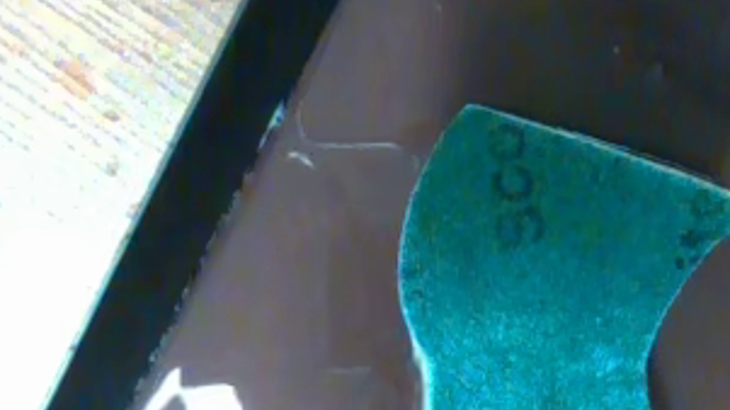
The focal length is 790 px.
Distance between the green sponge at <532, 374> and the spot at pixel <631, 37> please
Roughly 8.8 centimetres in a straight line.

Tell me the distance from the camera to the green sponge at <532, 374>.
About 17.2 centimetres.

Using depth, how far is the spot at pixel <377, 386> from the spot at pixel <144, 178>?
Around 7.8 centimetres, point to point.

Compute the norm of the vector from the spot at pixel <549, 117> to the spot at pixel <537, 238>.
Looks like 4.1 centimetres.

What depth does the camera see the spot at pixel <331, 287> at?
Roughly 20.5 centimetres from the viewpoint.

Estimate depth: the spot at pixel <631, 37>.
Maybe 19.1 centimetres.

